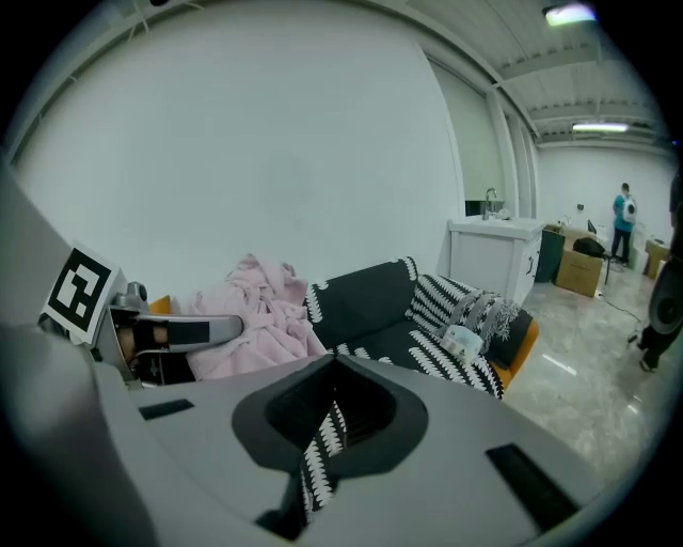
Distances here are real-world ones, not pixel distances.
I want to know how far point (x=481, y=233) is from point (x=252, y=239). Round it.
approx. 42 in
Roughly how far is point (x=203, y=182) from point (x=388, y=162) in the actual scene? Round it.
approx. 30 in
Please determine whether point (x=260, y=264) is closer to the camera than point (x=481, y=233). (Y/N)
Y
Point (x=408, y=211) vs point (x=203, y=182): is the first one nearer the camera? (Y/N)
N
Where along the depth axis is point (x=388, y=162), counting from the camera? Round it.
approx. 25 in
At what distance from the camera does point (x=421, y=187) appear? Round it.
approx. 29 in
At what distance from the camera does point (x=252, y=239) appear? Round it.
approx. 22 in
